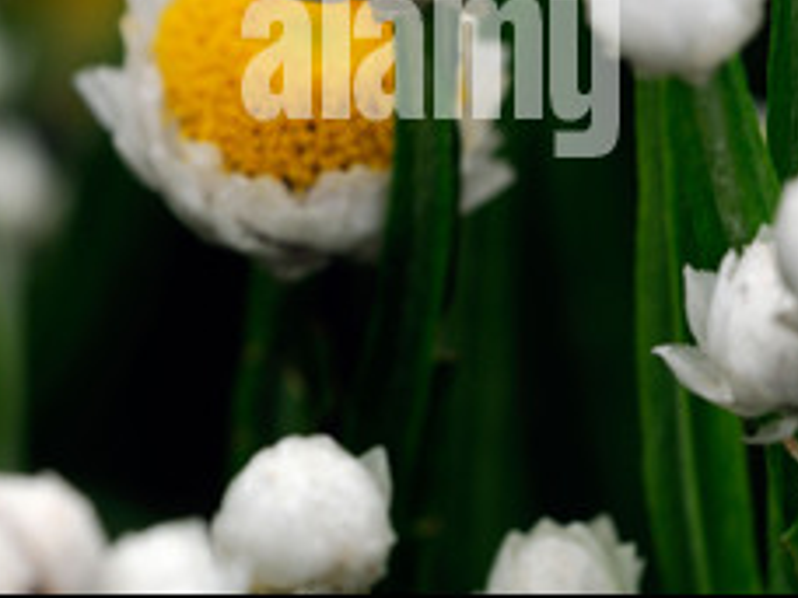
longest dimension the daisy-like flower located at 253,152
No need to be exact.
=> around 2 cm
